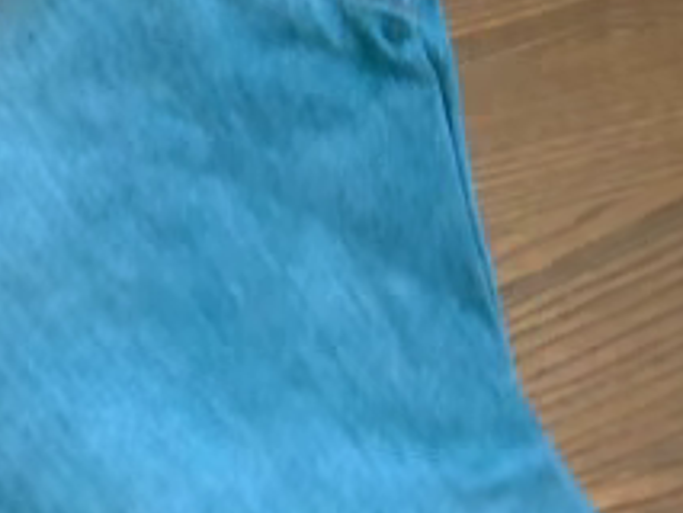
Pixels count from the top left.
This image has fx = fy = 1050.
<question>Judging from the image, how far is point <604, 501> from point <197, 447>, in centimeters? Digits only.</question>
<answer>18.8</answer>
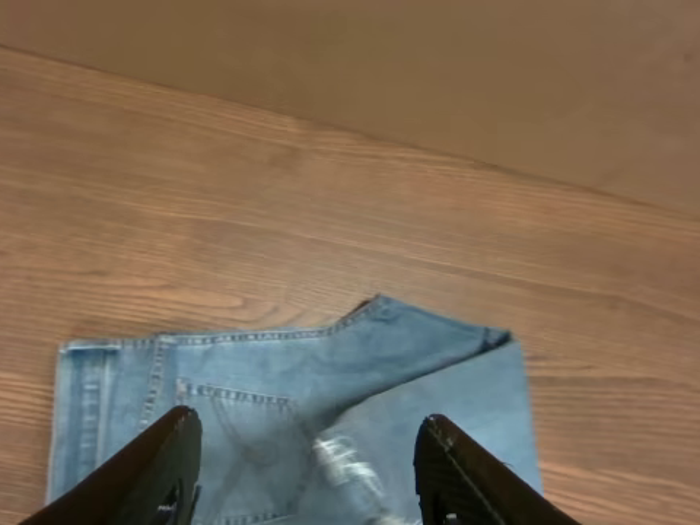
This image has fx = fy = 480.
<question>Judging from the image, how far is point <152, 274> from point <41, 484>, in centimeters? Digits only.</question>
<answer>22.4</answer>
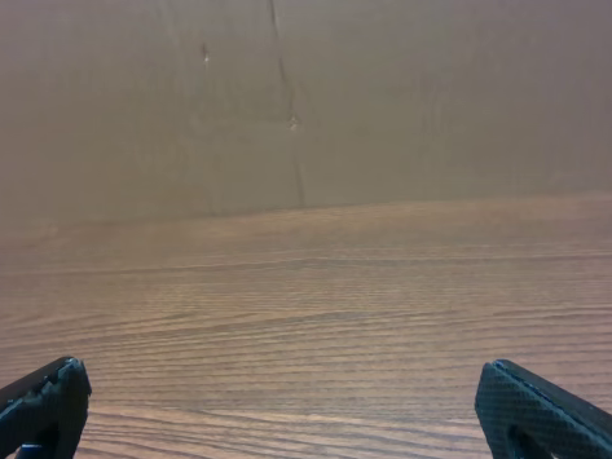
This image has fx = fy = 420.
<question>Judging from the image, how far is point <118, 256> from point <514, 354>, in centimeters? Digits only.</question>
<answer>49.9</answer>
